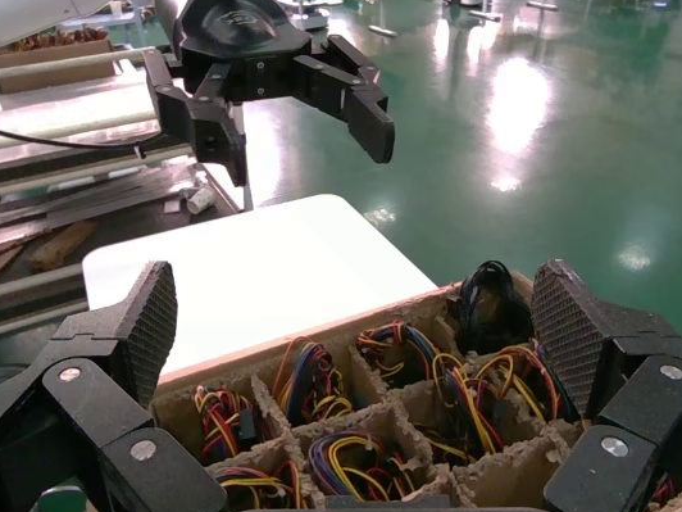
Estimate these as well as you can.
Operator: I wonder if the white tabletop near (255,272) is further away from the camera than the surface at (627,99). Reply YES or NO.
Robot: NO
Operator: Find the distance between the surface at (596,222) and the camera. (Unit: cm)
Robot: Maybe 245.6 cm.
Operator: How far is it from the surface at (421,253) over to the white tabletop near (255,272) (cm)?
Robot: About 135.8 cm.
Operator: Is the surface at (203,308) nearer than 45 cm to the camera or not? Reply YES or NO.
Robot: NO
